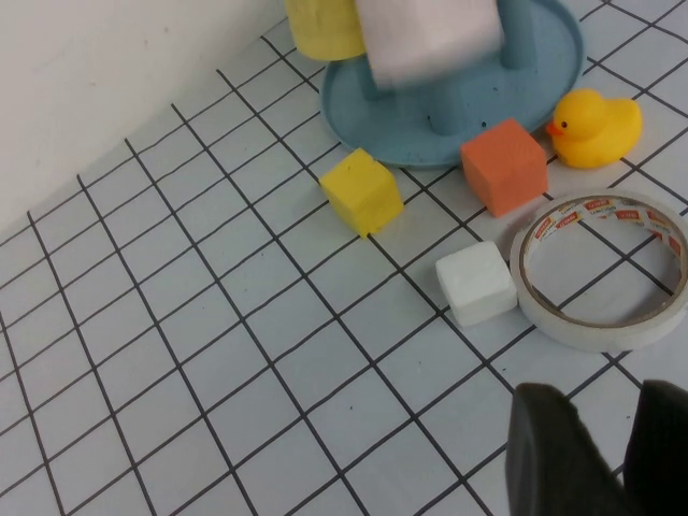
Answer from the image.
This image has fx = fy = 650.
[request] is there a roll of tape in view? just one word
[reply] yes
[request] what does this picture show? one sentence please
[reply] a white surface with a black grid holds some small colored blocks, a toy duck, a roll of tape and a blue stand, with dark gripper fingers at the bottom edge.
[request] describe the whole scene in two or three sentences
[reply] several small objects sit on a white surface marked with black grid lines, mostly toward the right side. there are a few colored cubes, a rubber duck and a roll of tape, with a blue stand behind them that has a yellow item and a pale pinkish item by it. dark gripper fingers poke in at the bottom right, and the left side of the grid is empty.
[request] Measure the straight-line distance from the spot at (61,355) to the point seen at (428,38). (Unit: cm) Reply in plain English.
[reply] About 30.4 cm apart.
